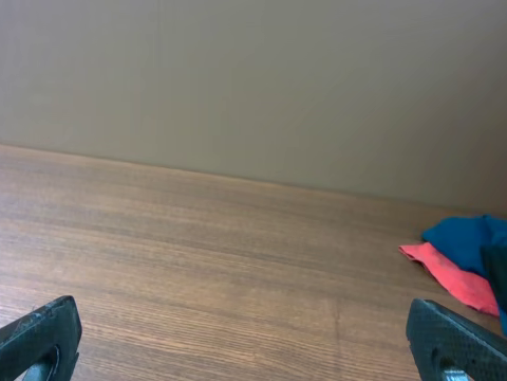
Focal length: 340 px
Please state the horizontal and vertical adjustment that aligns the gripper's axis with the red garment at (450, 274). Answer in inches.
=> 9.6 in to the right, 7.8 in down
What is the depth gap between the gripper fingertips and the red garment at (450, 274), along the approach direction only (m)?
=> 0.270 m
